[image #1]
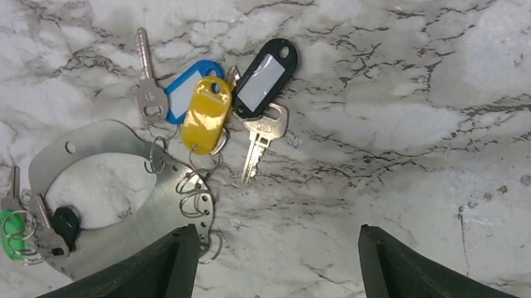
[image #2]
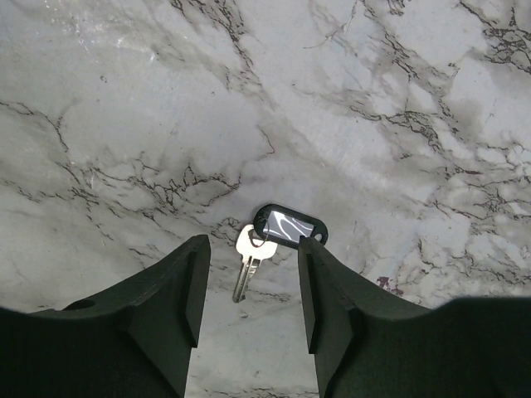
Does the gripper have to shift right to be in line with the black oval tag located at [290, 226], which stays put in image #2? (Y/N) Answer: Y
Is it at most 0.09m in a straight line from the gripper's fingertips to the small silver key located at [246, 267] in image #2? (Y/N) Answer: Y
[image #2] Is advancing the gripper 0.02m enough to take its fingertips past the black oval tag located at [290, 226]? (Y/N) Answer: N
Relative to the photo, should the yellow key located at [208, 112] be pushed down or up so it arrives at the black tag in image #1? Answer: up
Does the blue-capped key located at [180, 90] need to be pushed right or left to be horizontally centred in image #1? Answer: right
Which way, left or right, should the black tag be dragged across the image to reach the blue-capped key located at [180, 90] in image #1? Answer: left
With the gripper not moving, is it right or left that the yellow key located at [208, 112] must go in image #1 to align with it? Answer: right
